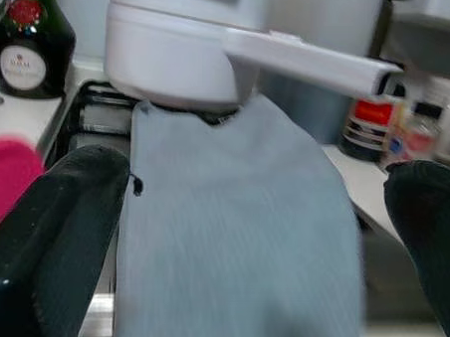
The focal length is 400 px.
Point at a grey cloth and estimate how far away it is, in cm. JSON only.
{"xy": [240, 277], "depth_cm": 18.6}
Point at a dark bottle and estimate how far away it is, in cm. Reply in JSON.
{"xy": [34, 37], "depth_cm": 49.9}
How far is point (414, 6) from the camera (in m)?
0.654
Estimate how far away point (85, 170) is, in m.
0.082
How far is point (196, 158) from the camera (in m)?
0.285
